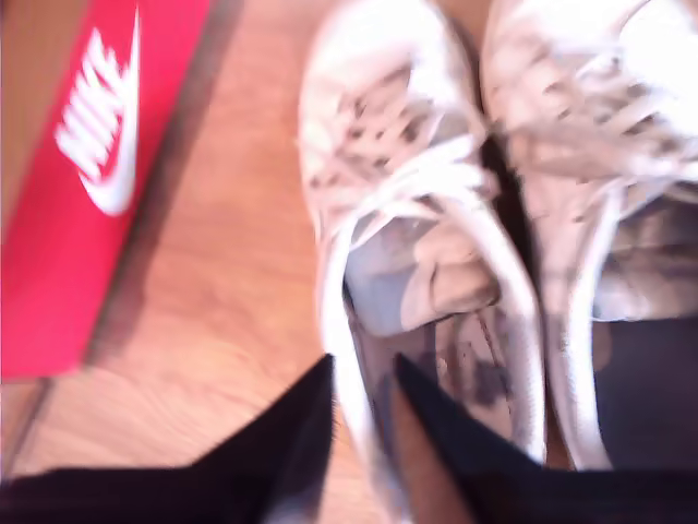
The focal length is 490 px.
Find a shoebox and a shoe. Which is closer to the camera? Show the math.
Shoebox: pixel (95, 68), depth ≈ 25.8 cm
Shoe: pixel (422, 281), depth ≈ 21.7 cm
Depths: 21.7 < 25.8
Closer: shoe
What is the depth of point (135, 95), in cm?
28.7
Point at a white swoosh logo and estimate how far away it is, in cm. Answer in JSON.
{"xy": [110, 195], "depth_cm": 29.7}
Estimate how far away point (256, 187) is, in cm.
31.1
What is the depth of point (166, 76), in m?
0.30
